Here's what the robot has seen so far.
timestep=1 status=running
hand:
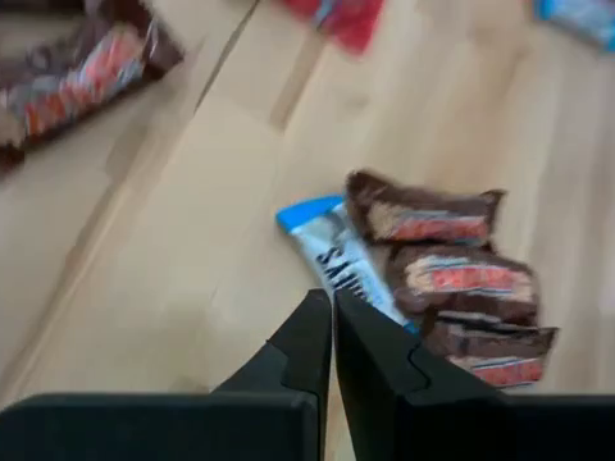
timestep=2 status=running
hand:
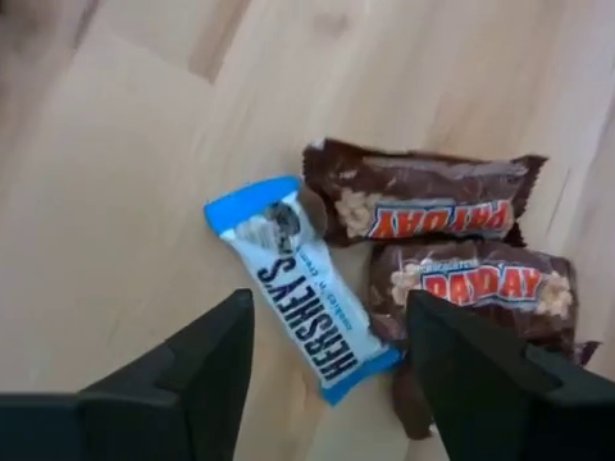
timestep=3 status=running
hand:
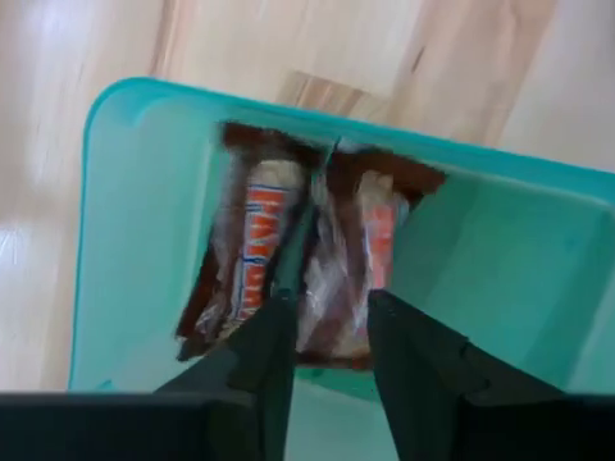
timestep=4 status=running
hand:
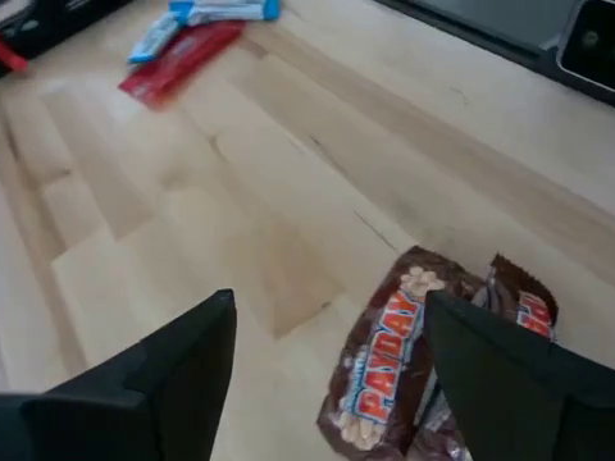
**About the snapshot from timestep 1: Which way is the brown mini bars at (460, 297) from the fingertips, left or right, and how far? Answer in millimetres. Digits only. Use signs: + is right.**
77

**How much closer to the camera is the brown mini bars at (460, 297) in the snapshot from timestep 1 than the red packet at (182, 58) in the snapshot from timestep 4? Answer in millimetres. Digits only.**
129

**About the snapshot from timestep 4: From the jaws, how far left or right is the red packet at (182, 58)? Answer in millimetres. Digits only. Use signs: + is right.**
-106

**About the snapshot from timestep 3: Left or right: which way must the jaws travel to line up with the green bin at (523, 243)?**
right

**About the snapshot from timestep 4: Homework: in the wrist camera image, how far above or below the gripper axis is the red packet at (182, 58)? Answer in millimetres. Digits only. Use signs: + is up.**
76

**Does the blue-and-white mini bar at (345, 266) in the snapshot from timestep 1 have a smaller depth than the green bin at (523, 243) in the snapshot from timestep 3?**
nope

